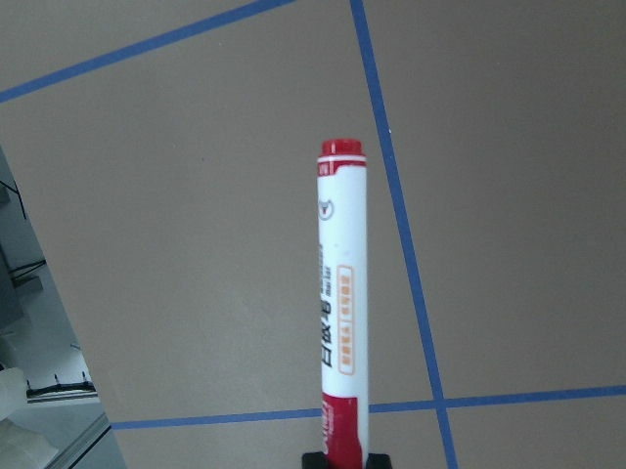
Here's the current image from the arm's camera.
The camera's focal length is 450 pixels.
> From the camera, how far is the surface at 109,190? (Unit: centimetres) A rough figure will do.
47
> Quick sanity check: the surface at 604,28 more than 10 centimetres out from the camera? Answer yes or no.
yes
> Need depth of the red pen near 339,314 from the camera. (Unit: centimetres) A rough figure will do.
13
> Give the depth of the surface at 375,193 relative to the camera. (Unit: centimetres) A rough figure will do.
41
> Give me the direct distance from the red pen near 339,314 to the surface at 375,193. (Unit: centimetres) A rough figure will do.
29
